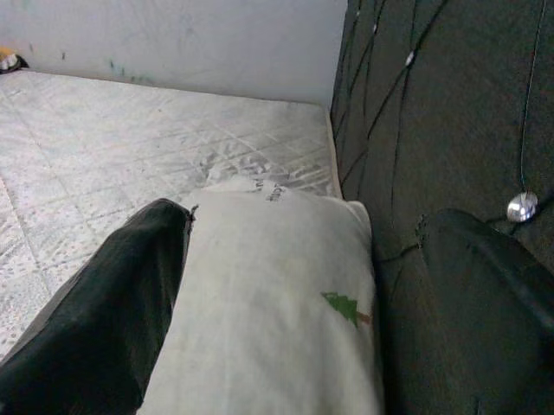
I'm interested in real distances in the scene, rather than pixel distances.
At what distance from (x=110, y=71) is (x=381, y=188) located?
123.6cm

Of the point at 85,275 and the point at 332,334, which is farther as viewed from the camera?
the point at 332,334

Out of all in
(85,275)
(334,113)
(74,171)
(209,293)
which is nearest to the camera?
(85,275)

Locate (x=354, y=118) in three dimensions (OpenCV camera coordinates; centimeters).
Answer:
(17.0, -19.0, 77.1)

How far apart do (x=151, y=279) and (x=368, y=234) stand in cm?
46.5

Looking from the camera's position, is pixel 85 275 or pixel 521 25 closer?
pixel 85 275

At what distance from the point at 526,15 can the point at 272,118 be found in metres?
0.957

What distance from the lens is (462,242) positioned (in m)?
0.082

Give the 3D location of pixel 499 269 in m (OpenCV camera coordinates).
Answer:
(0.044, 0.013, 0.070)

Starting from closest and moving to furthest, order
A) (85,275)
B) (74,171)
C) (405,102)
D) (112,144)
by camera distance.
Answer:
(85,275)
(405,102)
(74,171)
(112,144)

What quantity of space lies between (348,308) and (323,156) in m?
0.652

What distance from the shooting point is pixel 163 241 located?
79 mm

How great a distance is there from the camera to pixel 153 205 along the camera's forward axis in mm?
88

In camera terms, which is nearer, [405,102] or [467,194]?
[467,194]

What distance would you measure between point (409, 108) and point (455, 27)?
10.6cm

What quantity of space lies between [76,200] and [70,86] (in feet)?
2.384

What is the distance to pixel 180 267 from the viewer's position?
9.4cm

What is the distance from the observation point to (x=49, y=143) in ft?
2.977

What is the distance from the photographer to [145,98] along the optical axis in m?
1.205

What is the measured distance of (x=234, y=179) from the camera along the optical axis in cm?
63.9

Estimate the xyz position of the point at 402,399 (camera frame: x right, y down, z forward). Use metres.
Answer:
(0.118, 0.184, 0.333)

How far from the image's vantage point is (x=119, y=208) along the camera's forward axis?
0.715 metres

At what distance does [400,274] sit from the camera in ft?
1.255
